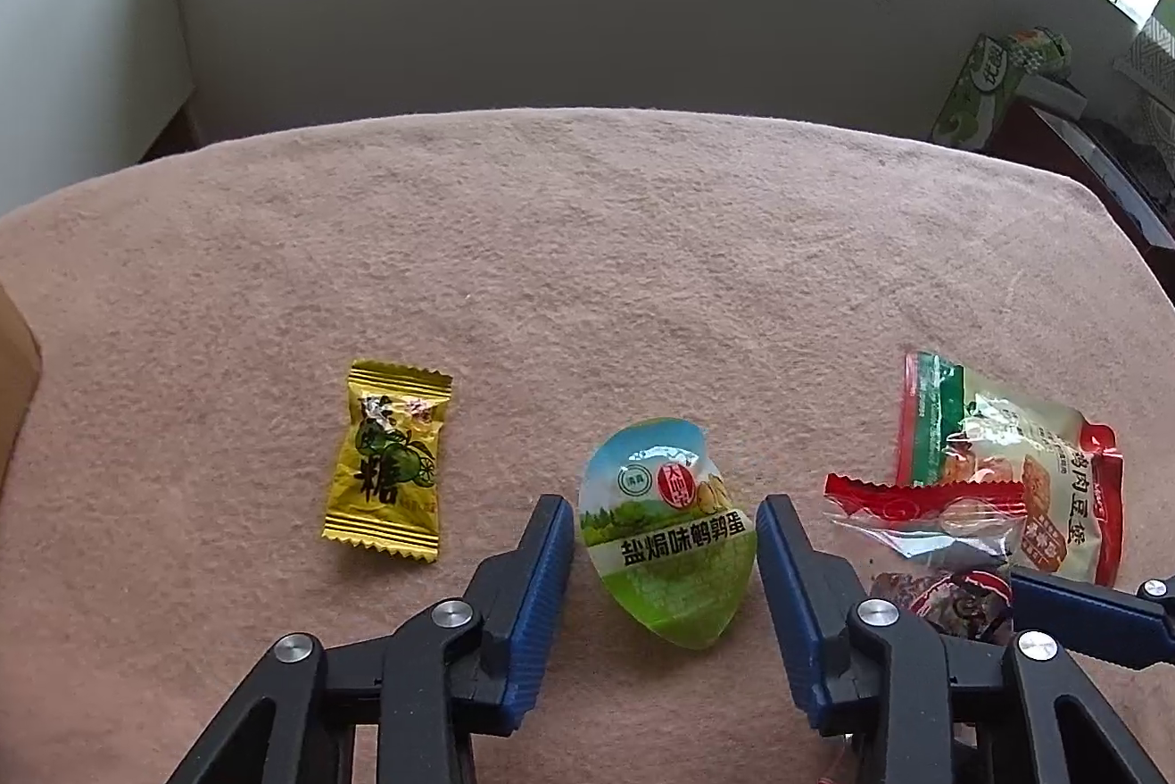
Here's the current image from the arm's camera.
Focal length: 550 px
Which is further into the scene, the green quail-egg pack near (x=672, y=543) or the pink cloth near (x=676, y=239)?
the pink cloth
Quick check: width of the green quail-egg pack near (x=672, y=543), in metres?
around 0.032 metres
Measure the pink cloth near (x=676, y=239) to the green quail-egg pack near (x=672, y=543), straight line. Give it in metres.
around 0.113 metres
